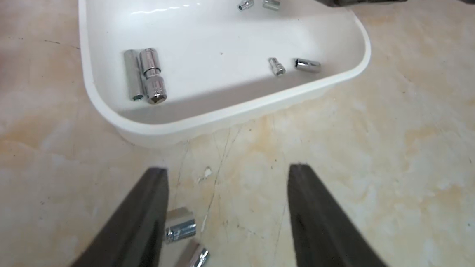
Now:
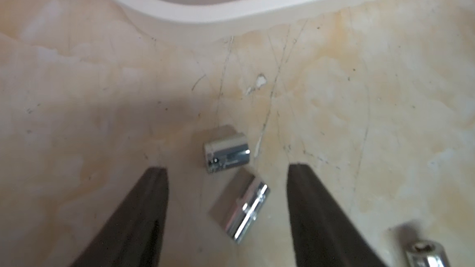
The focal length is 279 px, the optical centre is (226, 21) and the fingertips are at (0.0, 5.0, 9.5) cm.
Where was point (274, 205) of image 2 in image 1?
out of view
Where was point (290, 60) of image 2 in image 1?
[229, 155]
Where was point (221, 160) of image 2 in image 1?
[175, 232]
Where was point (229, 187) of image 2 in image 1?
[182, 256]
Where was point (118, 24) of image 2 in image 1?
[108, 134]
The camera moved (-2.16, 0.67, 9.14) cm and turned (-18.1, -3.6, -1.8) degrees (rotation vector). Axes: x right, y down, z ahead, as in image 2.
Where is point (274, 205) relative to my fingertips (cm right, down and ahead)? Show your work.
Match in image 1: out of view, so can't triangulate
Depth by eye ≈ 13.6 cm
Right of the camera ≈ 2.4 cm
Down from the camera ≈ 8.4 cm
From the fingertips = (right, down, depth) − fingertips = (2.4, 8.4, 13.6) − (0.0, 5.0, 9.5) = (2.4, 3.4, 4.1) cm
Between the fingers? no
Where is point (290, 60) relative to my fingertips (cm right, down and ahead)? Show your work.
Match in image 1: (229, 155)
Lens distortion: small
Corrected for the turn = (229, 155) rotated by (18.1, 3.6, 1.8) degrees = (243, 58)
Disparity in x = 243 − 290 = -47 px
Pixels from centre = 243 − 226 = 17 px
Depth = (focal length × move right − pixels from centre × move ahead) ÷ disparity = (279 × (-2.16) − 17 × 9.14) ÷ (-47) = (-602.64 − 155.38) ÷ (-47) = -758.02 ÷ (-47) = 16.1 cm
Right of the camera ≈ 3.7 cm
Down from the camera ≈ 2.1 cm
From the fingertips = (right, down, depth) − fingertips = (3.7, 2.1, 16.1) − (0.0, 5.0, 9.5) = (3.7, -2.9, 6.6) cm
Between the fingers? no
